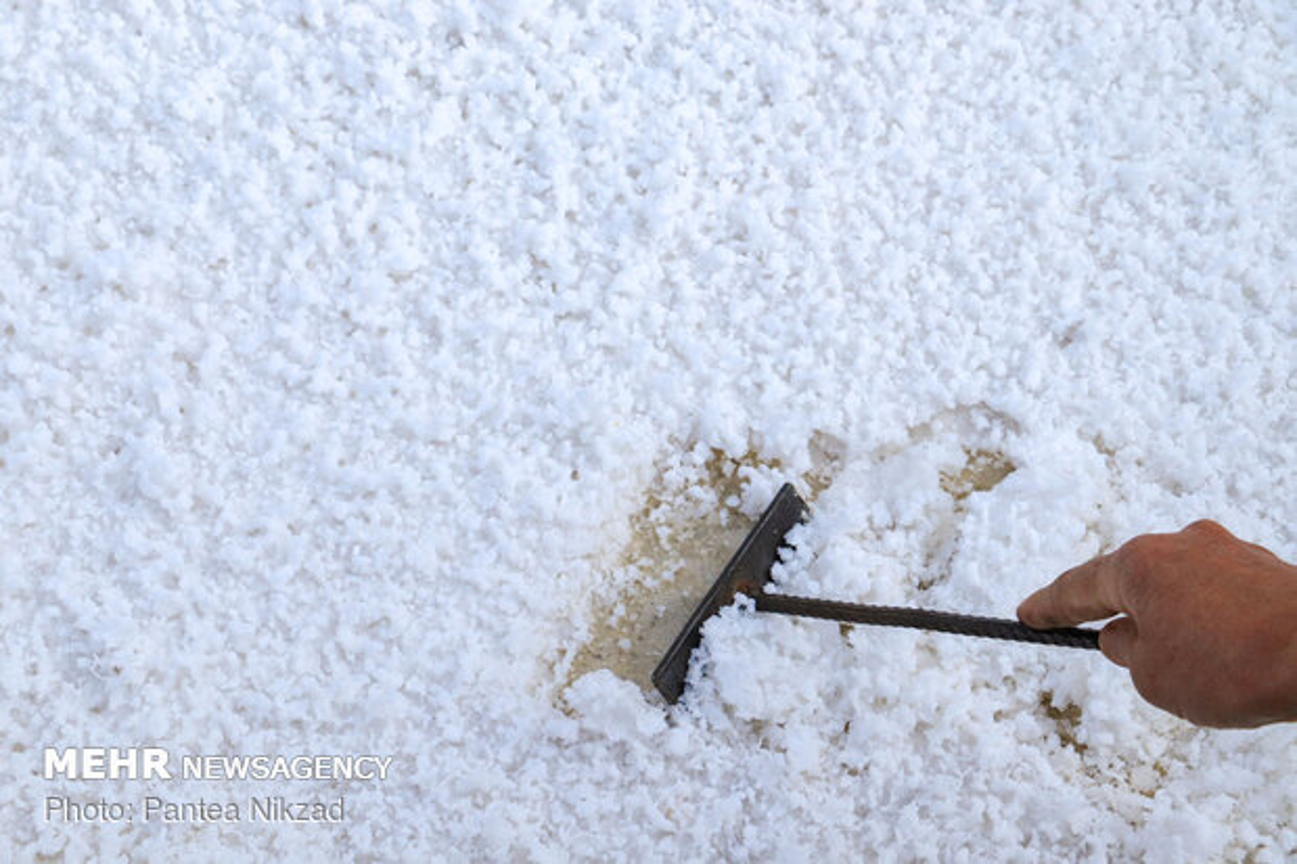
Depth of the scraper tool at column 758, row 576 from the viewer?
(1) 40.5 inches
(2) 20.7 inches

(1)

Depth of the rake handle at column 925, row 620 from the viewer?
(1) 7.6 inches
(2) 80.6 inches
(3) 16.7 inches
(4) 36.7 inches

(4)

